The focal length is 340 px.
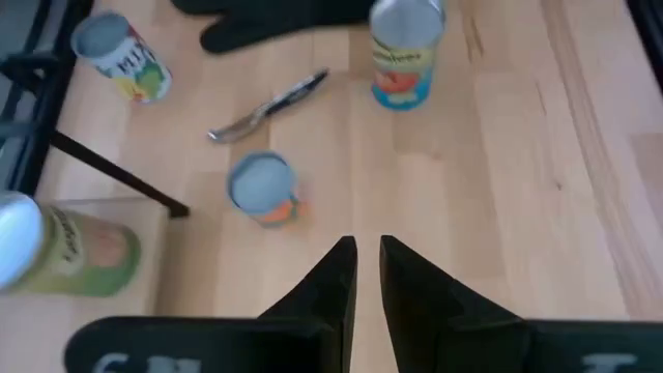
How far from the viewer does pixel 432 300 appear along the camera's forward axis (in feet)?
0.212

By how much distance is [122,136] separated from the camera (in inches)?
16.26

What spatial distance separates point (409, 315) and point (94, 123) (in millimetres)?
489

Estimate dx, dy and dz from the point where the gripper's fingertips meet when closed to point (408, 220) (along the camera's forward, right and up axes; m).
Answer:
(0.228, 0.064, -0.011)

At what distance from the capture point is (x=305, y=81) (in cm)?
38.9

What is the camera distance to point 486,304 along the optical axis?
0.209 feet

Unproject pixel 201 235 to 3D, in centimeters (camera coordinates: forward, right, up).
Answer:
(35.7, -14.2, -4.9)

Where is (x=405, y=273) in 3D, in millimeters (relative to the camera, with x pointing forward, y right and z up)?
(78, 17, -19)

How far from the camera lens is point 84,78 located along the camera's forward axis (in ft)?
1.489

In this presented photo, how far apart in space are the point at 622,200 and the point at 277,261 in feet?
1.120

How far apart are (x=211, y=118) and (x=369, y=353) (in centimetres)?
31.4

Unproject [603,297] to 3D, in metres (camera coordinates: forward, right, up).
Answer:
(0.294, 0.238, -0.095)

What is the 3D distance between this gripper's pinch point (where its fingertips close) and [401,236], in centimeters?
23.2

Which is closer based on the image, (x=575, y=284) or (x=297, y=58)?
(x=575, y=284)

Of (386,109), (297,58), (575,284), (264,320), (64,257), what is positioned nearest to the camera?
(264,320)

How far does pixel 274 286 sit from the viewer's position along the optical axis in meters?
0.330

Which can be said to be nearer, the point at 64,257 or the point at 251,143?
the point at 64,257

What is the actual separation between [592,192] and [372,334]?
0.254 m

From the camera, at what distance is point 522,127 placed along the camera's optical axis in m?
0.357

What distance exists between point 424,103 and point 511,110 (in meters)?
0.094

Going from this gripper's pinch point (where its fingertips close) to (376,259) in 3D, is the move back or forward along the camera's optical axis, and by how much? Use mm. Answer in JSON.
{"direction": "forward", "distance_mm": 218}

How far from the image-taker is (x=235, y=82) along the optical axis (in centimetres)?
42.1

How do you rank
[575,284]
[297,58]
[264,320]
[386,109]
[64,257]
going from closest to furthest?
[264,320], [64,257], [575,284], [386,109], [297,58]

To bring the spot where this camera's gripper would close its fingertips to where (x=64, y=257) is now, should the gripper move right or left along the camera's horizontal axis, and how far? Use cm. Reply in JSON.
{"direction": "left", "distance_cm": 19.9}

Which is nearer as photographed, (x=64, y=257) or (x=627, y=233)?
(x=64, y=257)

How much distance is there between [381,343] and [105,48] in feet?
1.356

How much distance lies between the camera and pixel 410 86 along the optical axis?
1.114ft
